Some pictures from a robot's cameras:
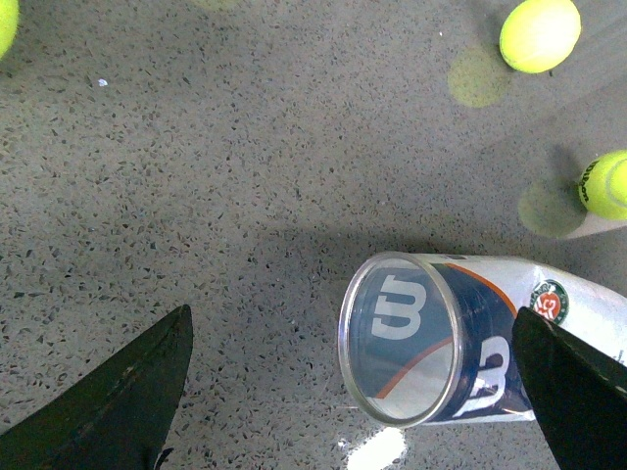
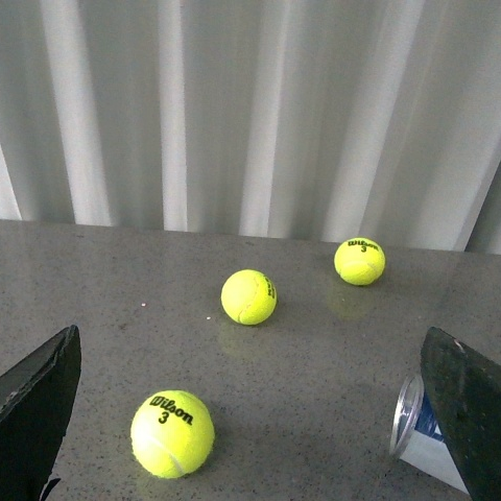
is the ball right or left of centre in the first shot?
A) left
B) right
B) right
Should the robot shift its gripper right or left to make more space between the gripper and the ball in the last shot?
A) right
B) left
A) right
